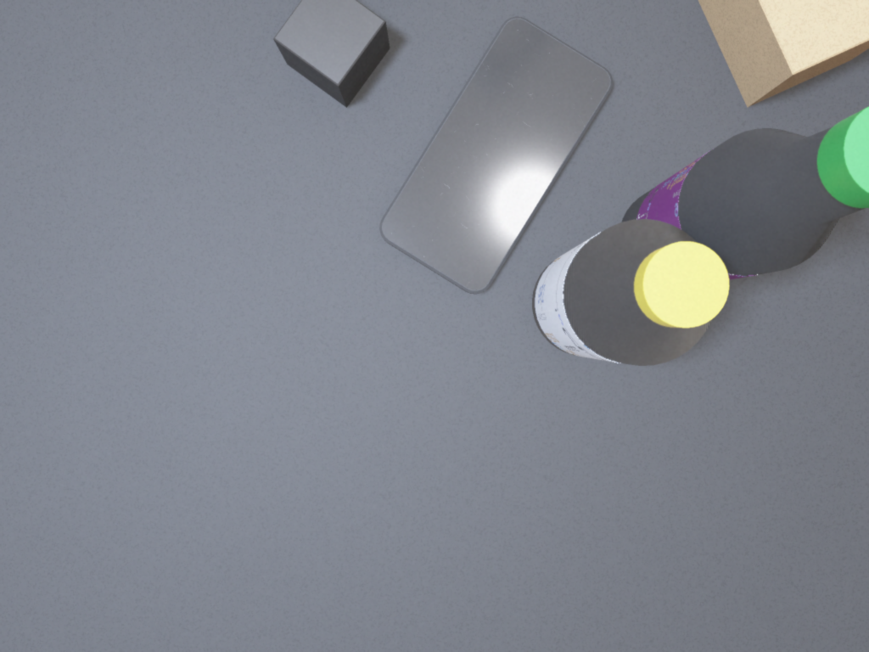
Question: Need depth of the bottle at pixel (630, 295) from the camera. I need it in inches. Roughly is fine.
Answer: about 12 inches

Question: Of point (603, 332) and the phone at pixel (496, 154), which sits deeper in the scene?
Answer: the phone at pixel (496, 154)

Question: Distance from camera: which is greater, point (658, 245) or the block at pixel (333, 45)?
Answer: the block at pixel (333, 45)

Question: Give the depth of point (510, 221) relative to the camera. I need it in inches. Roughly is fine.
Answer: about 18 inches

